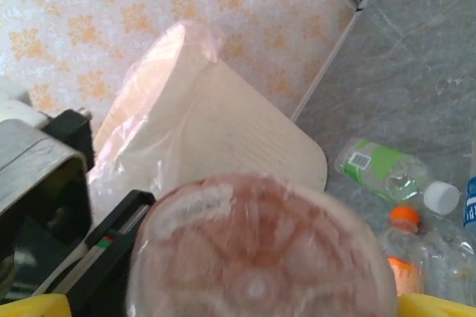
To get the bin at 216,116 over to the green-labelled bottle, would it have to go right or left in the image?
right
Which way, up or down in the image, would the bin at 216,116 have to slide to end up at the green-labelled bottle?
down
